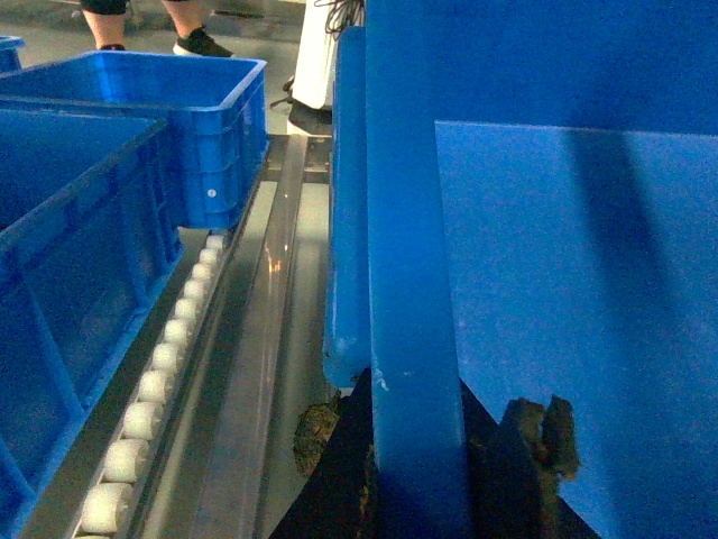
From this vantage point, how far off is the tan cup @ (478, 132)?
I can't answer that: there isn't a tan cup in the photo.

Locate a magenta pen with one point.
I can't find the magenta pen in this picture.

